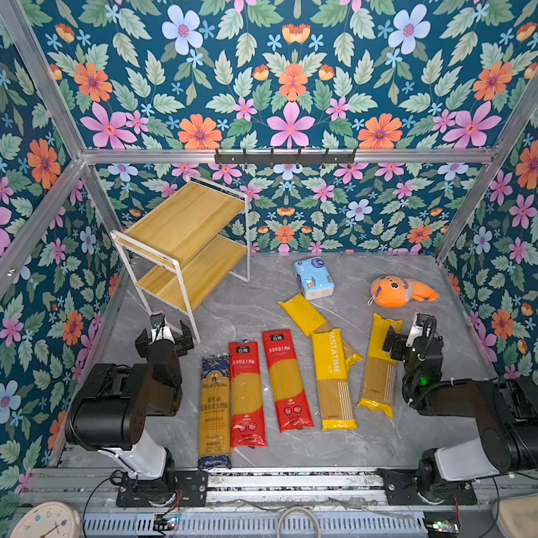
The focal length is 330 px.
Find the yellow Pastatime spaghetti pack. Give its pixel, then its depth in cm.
(329, 346), 94.6 cm
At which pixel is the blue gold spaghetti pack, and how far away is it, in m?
(216, 421), 0.835 m
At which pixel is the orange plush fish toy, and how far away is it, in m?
(389, 291), 1.015 m
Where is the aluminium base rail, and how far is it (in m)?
(96, 499), 0.750 m
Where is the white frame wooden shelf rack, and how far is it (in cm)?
(195, 237), 81.5 cm
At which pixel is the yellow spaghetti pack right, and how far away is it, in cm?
(379, 386), 88.9 cm
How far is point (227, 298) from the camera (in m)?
1.118
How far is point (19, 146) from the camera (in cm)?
75.1
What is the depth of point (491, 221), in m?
0.996
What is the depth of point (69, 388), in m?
0.942
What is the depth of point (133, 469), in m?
0.587
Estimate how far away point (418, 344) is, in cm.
73.4
